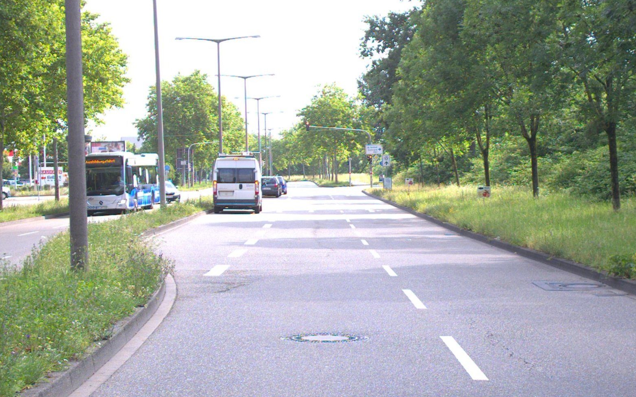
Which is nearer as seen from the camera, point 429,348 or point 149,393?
point 149,393

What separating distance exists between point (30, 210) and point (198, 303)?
1798 inches

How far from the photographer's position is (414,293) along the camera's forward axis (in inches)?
751

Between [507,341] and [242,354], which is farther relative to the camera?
[507,341]

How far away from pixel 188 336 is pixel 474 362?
3.20 m

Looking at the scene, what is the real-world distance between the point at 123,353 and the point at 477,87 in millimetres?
43633

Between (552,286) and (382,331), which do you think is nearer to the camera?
(382,331)

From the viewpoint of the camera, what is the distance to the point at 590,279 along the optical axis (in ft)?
72.0

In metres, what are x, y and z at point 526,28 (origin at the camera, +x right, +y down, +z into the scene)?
(6.43, -5.23, 43.11)

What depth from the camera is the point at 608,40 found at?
28202 mm

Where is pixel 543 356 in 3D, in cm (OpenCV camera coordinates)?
(202, 141, 1253)

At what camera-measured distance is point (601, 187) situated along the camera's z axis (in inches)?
1973

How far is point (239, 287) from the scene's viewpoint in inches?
798

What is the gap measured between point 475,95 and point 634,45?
2668cm

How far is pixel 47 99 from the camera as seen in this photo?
2537 inches

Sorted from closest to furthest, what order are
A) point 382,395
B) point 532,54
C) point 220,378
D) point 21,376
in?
1. point 21,376
2. point 382,395
3. point 220,378
4. point 532,54

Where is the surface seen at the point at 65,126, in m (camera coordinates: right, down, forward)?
(-12.76, -3.61, 70.89)

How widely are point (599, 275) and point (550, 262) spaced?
468 centimetres

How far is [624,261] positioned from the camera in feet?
68.5

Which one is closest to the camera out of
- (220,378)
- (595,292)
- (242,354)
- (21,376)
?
(21,376)

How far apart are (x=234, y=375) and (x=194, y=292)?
8.40 metres

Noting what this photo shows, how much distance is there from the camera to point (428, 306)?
17197 millimetres

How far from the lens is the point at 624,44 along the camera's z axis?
90.7 feet
